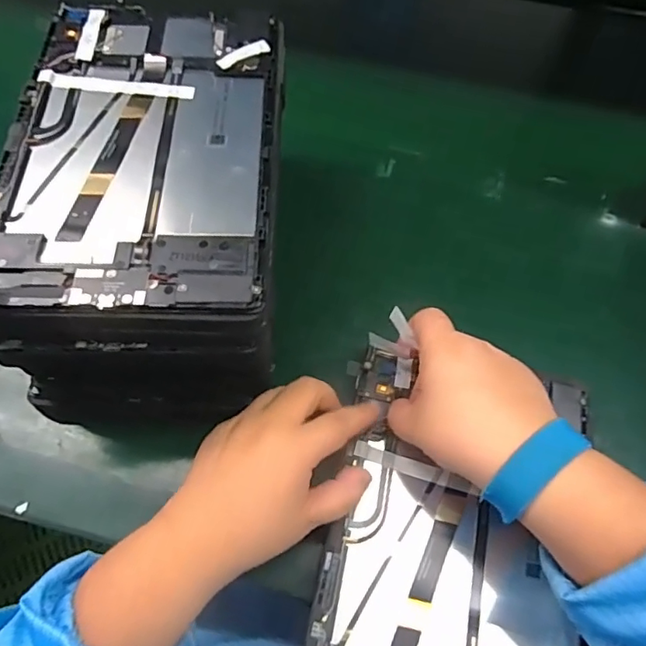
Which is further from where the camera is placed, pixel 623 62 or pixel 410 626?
pixel 623 62

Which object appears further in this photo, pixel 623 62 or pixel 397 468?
pixel 623 62

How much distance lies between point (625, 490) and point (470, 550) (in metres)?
0.098

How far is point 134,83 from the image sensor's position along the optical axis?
1.121 feet

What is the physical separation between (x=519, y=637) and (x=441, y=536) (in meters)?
0.107

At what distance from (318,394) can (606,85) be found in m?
0.975

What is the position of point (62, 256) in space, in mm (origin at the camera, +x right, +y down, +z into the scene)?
(-133, -33, 275)

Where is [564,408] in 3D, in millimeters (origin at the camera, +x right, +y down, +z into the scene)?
(156, 57, 347)

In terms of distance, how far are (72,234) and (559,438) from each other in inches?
10.47

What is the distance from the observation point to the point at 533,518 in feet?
0.833

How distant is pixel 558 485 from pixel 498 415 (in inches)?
1.64

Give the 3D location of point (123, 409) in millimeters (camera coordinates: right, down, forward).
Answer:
(-137, 61, 365)

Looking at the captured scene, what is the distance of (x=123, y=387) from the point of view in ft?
1.118

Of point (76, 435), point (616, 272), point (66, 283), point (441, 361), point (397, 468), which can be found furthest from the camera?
point (616, 272)

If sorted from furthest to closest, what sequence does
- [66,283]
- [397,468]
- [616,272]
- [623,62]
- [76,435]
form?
[623,62], [616,272], [76,435], [397,468], [66,283]

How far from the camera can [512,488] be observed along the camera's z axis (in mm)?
249

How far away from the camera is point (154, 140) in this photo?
12.49 inches

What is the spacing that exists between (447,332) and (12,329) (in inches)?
9.08

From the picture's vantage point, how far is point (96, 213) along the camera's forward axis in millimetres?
288

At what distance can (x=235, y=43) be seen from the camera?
364mm

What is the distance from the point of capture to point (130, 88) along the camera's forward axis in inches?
13.38

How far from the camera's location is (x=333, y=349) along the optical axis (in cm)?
40.3

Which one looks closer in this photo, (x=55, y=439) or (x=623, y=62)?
(x=55, y=439)
